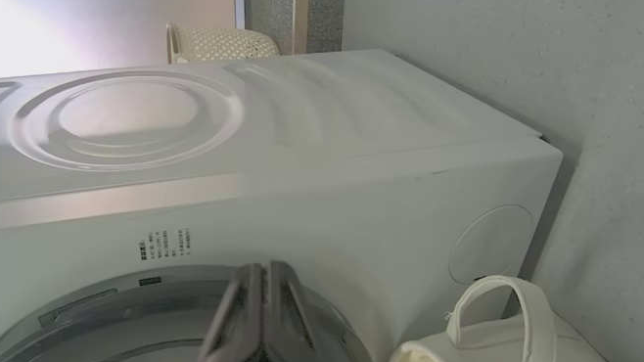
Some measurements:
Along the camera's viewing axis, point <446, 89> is 0.715 meters out.
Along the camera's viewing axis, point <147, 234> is 0.418 meters out.
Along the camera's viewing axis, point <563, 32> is 0.572 meters out.
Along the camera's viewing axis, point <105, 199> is 0.405 meters out.
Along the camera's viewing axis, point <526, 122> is 0.638 meters out.
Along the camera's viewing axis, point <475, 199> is 0.541 meters out.
